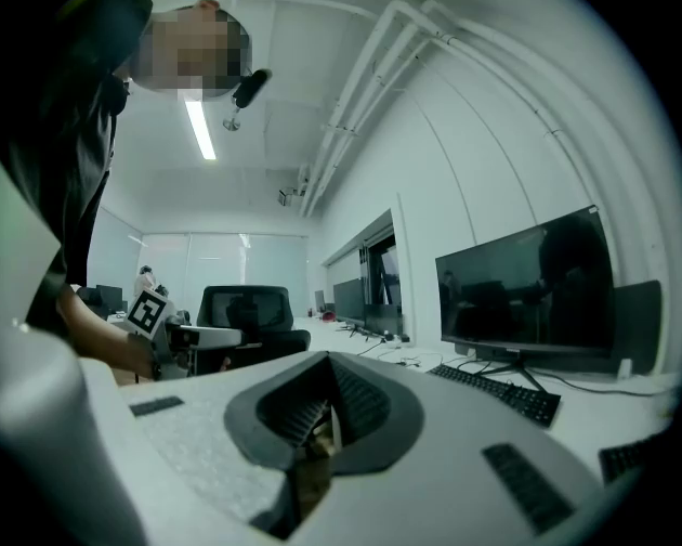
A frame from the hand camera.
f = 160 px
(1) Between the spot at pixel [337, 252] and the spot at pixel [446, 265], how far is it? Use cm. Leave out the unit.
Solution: 188.2
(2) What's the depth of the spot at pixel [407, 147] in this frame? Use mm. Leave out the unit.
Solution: 1043
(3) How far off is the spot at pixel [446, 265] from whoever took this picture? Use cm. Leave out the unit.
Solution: 62.2
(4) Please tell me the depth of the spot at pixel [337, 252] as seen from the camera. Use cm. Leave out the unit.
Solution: 241.8
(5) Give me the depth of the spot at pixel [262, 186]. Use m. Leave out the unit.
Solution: 2.867
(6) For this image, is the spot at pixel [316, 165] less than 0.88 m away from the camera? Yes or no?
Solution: no
